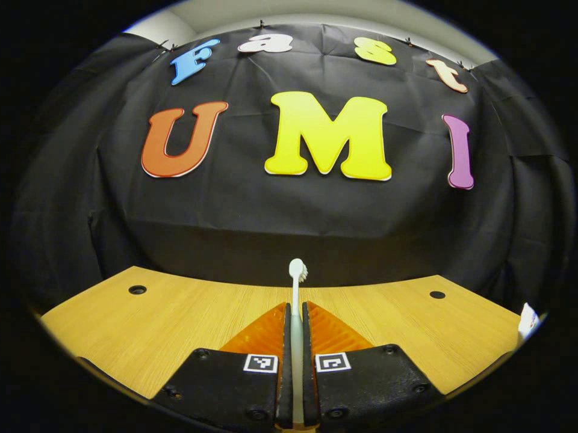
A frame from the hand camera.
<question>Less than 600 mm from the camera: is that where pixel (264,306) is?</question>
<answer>yes</answer>
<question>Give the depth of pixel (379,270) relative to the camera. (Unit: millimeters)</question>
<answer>approximately 489 mm</answer>
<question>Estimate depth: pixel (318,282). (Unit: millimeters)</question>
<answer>approximately 484 mm</answer>
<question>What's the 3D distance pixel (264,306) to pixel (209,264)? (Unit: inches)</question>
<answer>approximately 7.8 in</answer>
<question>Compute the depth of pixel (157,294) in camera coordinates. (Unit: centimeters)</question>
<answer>approximately 34.9 cm</answer>
